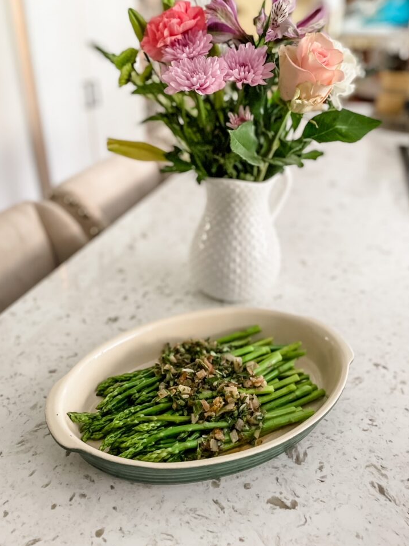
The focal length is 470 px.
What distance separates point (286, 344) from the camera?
75cm

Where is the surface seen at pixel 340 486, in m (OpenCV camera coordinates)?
(0.16, 0.25, 0.54)

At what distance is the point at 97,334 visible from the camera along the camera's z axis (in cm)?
83

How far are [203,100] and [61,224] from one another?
0.61 m

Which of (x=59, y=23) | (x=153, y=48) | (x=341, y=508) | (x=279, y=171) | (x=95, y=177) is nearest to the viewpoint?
(x=341, y=508)

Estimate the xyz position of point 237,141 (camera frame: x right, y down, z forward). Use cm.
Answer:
(4, -18, 63)

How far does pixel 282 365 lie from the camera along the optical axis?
27.0 inches

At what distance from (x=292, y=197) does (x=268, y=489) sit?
1.07 metres

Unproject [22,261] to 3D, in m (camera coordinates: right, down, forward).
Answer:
(-0.42, -0.03, 1.09)

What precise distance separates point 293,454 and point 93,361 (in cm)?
30

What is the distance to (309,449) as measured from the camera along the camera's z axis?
59cm

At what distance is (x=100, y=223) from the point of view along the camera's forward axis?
133 cm

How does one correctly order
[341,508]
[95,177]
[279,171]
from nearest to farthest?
[341,508], [279,171], [95,177]

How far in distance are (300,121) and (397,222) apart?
27.6 inches

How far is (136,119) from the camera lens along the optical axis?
347 centimetres

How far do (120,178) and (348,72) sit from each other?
100cm

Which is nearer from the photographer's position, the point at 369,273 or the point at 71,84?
the point at 369,273

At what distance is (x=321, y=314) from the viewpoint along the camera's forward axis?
875 mm

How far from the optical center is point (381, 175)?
5.48ft

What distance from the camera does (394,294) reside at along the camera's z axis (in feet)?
3.09

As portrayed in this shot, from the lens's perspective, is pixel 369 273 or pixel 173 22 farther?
pixel 369 273

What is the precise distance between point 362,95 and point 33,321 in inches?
131

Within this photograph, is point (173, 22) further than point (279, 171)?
No
